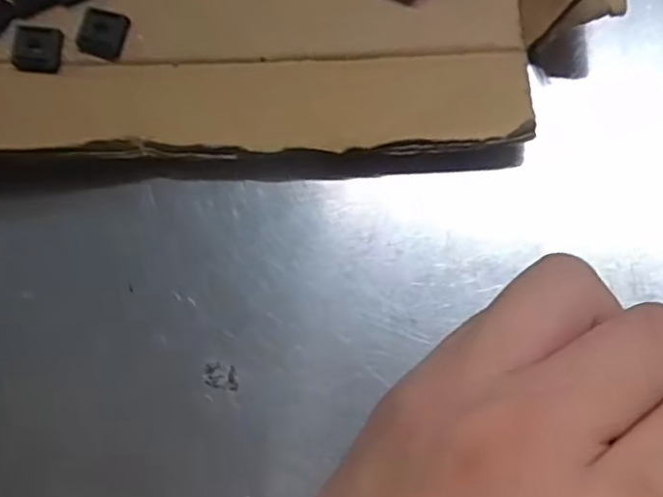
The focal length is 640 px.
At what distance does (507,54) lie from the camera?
7.72 inches

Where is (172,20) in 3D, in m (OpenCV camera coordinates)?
(-0.051, -0.073, 0.213)

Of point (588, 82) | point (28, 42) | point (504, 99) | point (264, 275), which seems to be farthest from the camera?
point (264, 275)

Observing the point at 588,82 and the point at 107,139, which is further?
the point at 588,82

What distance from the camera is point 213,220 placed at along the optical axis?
41.0cm

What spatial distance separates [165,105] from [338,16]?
0.201ft

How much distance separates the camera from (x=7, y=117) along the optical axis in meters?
0.200

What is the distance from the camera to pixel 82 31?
209 millimetres

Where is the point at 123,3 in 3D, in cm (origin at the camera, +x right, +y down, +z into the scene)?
(-6.6, -7.8, 21.3)

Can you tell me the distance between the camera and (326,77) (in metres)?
0.200

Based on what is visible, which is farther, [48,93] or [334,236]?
[334,236]

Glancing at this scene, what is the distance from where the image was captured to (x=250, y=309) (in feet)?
1.391

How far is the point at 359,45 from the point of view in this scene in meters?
0.203

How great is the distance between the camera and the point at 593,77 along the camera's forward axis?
1.231 feet

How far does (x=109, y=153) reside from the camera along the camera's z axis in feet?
0.642

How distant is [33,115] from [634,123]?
33.5cm

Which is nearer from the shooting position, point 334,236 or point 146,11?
point 146,11

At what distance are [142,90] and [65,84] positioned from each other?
0.079ft

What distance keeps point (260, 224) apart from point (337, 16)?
23.3 cm

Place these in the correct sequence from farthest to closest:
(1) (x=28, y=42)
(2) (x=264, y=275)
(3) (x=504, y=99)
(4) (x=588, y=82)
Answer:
(2) (x=264, y=275)
(4) (x=588, y=82)
(1) (x=28, y=42)
(3) (x=504, y=99)

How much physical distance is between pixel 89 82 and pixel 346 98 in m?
0.080

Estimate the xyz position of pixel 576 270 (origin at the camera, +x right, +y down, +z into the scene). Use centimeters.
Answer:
(5.8, 0.5, 14.6)

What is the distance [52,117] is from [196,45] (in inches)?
1.91
